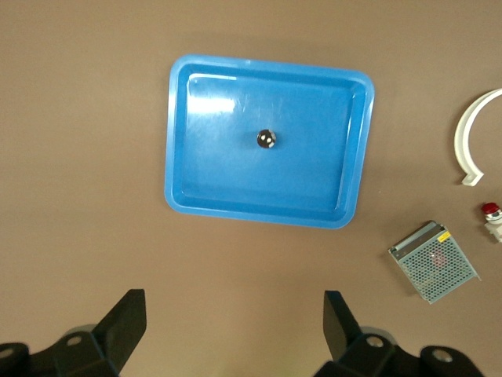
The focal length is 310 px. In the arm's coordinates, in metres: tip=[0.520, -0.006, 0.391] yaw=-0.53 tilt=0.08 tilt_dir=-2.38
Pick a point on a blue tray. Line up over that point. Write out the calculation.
Blue tray: pixel (302, 181)
Where the gripper would land: (252, 190)
Gap right in the picture ≈ 0.090 m
Gap up in the picture ≈ 0.017 m
Picture right, in the arm's axes = (cos(yaw), sin(yaw)) = (cos(-0.53), sin(-0.53)) = (0.863, -0.506)
Picture up, in the arm's axes = (-sin(yaw), cos(yaw)) = (0.506, 0.863)
Move = gap right * picture right + gap up * picture up = 0.090 * (0.863, -0.506) + 0.017 * (0.506, 0.863) = (0.086, -0.031) m
New position = tip + move = (0.520, -0.006) + (0.086, -0.031) = (0.606, -0.037) m
Distance to move = sqrt(0.086^2 + (-0.031)^2) = 0.091 m
Lined up to begin with (within 0.02 m)? 0.091 >= 0.02, so no
